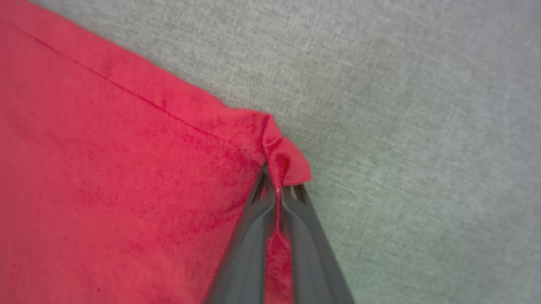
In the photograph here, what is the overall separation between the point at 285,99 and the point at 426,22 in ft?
0.23

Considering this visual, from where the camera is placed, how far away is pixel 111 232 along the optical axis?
3.77 inches

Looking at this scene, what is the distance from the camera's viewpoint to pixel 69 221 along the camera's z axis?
3.73 inches

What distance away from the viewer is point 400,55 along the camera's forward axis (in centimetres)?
9.7

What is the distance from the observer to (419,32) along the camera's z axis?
0.10 m

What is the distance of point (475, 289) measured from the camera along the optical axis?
10.4cm

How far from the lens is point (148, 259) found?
0.10 meters

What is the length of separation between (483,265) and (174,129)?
0.510 feet

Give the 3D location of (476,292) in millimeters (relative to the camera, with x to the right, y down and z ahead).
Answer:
(100, 68, 104)

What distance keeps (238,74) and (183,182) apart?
0.05 m

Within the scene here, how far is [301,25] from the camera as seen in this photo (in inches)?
3.76

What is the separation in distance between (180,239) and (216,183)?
2.9cm

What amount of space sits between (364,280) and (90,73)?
0.15 m

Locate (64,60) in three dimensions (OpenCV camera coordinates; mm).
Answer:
(-83, -37, 91)

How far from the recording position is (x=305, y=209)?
0.250ft

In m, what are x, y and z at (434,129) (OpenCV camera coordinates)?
(0.072, -0.010, 0.099)

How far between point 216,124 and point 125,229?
59 mm

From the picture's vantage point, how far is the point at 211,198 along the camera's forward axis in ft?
0.32
